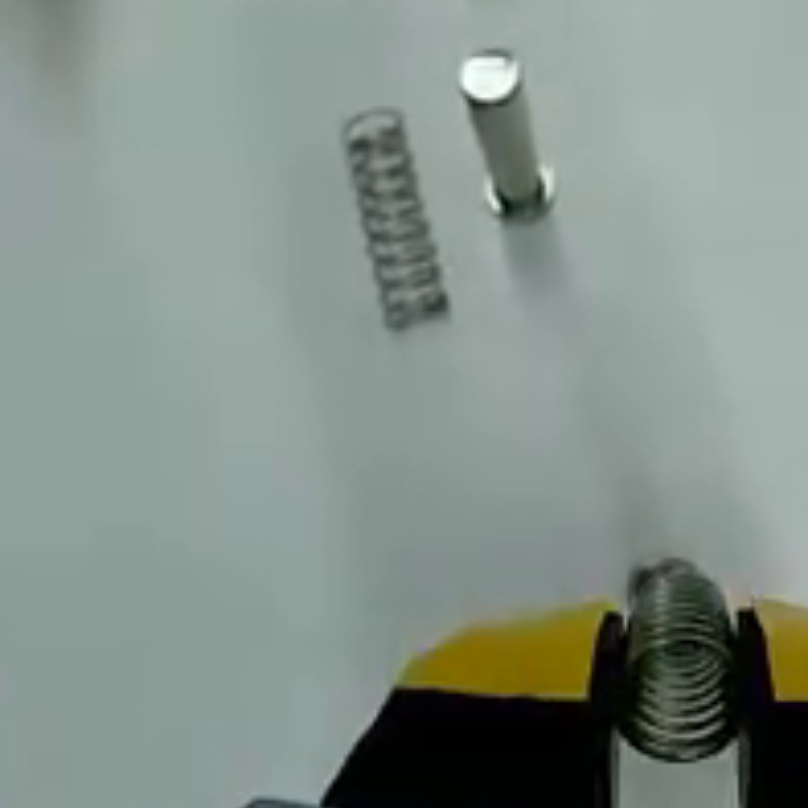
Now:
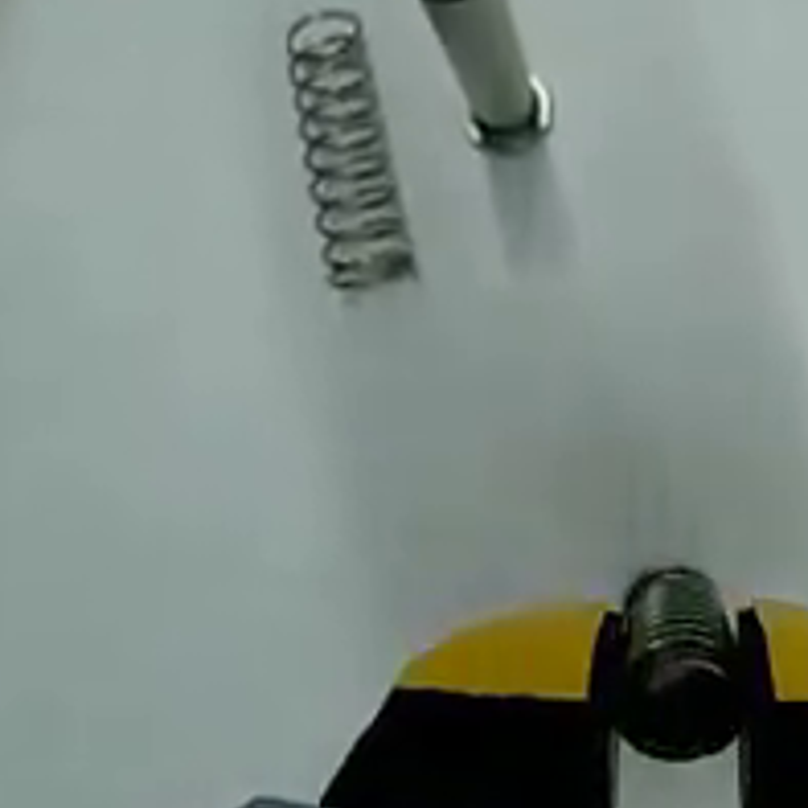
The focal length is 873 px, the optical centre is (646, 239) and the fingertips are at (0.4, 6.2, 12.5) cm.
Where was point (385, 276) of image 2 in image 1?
[425, 315]
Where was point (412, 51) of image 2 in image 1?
[446, 141]
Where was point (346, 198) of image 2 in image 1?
[396, 254]
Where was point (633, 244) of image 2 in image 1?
[631, 298]
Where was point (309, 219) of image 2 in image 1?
[366, 272]
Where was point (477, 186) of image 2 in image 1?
[496, 246]
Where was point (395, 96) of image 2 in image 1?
[430, 175]
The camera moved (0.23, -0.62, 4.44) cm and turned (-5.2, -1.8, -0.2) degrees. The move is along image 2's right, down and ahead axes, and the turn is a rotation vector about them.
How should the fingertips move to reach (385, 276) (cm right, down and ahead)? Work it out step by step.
Same point in image 1: (425, 315)
Lens distortion: small
Corrected for the turn = (425, 315) rotated by (5.2, 1.8, 0.2) degrees = (455, 235)
Parallax in x = 455 - 385 = 70 px
Pixels from centre = 455 - 646 = -191 px
Depth = (focal length * move right - pixels from centre * move ahead) / parallax = (873 * 0.23 - (-191) * 4.44) / 70 = (200.79 - (-848.04)) / 70 = 1048.83 / 70 = 15.0 cm
Right of the camera = (x - centre x) * depth / focal length = (385 - 646) * 15.0 / 873 = -4.5 cm
Down from the camera = (y - centre y) * depth / focal length = (276 - 239) * 15.0 / 873 = 0.6 cm
Offset = (right, down, depth) - fingertips = (-4.5, 0.6, 15.0) - (0.4, 6.2, 12.5) = (-4.9, -5.6, 2.5) cm
If I closed now, would that point be between the fingertips? no
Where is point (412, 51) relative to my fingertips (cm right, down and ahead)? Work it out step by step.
Same point in image 1: (446, 141)
Lens distortion: small
Corrected for the turn = (446, 141) rotated by (5.2, 1.8, 0.2) degrees = (472, 60)
Parallax in x = 472 - 412 = 60 px
Pixels from centre = 472 - 646 = -174 px
Depth = (focal length * move right - pixels from centre * move ahead) / parallax = (873 * 0.23 - (-174) * 4.44) / 60 = (200.79 - (-772.56)) / 60 = 973.35 / 60 = 16.2 cm
Right of the camera ~ -4.5 cm
Down from the camera ~ -3.7 cm
Offset = (right, down, depth) - fingertips = (-4.5, -3.7, 16.2) - (0.4, 6.2, 12.5) = (-4.9, -9.9, 3.7) cm
If I closed now, would that point be between the fingertips? no
